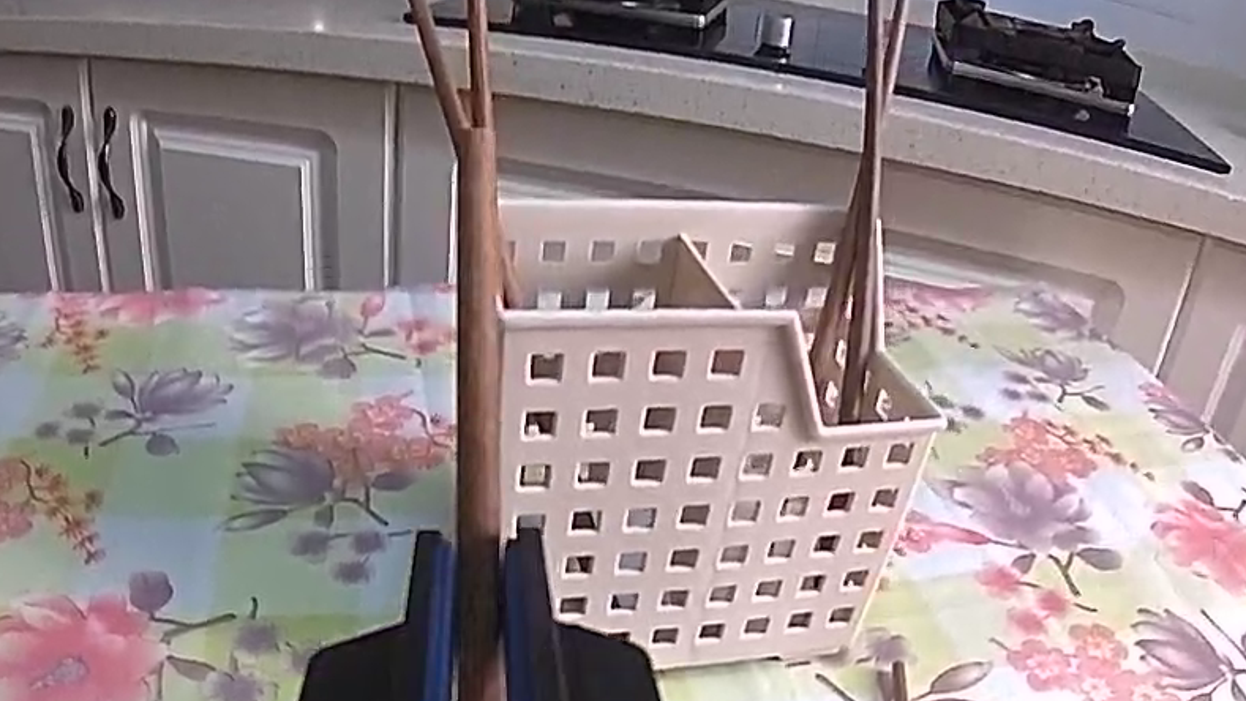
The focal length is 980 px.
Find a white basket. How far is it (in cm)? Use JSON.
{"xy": [716, 521], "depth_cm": 29.2}
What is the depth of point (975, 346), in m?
0.57
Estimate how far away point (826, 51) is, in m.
0.87
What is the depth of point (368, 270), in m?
0.99
